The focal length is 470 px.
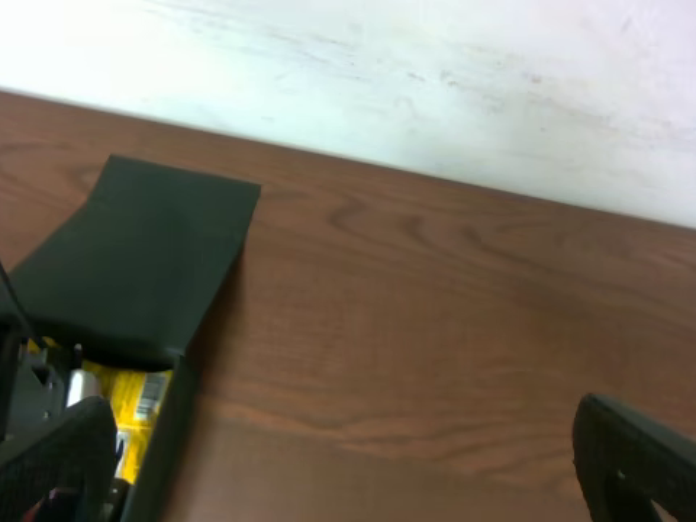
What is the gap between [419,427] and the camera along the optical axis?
0.490m

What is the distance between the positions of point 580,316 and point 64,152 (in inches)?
26.54

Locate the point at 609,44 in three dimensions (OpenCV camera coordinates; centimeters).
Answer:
(24.8, -20.5, 44.6)

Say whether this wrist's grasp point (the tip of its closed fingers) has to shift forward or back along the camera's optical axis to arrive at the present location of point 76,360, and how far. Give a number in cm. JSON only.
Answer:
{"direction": "forward", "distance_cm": 24.6}

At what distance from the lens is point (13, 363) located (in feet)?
1.116

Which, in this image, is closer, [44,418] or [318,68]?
[44,418]

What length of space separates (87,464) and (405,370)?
1.479 ft

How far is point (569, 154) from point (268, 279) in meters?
0.388

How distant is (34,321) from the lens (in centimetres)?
42.0

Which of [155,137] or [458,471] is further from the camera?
[155,137]

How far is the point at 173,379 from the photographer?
1.365ft

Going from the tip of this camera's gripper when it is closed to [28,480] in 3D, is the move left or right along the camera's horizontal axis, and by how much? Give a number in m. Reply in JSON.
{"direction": "left", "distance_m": 0.046}

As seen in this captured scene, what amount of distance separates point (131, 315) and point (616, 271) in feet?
1.849

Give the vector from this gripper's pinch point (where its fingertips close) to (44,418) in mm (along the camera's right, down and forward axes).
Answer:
(-210, 76, 227)

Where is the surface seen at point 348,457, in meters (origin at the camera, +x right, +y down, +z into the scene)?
(0.001, 0.197, 0.471)

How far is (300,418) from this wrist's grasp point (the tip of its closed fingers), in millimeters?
410

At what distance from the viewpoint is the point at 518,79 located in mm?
495

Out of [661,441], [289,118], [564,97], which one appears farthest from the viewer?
[289,118]

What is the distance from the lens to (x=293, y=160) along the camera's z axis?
621 millimetres

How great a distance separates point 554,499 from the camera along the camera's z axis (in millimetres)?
472

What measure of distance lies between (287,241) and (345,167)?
0.438ft

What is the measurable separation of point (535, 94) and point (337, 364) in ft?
1.186

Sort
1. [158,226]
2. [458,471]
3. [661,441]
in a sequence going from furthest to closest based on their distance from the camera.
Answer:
[158,226]
[458,471]
[661,441]

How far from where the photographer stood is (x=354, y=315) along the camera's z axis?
53.6 centimetres

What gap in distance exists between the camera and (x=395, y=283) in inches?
21.96

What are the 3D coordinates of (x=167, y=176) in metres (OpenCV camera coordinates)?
(-0.229, -0.108, 0.590)

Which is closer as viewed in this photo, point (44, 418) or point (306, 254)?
point (44, 418)
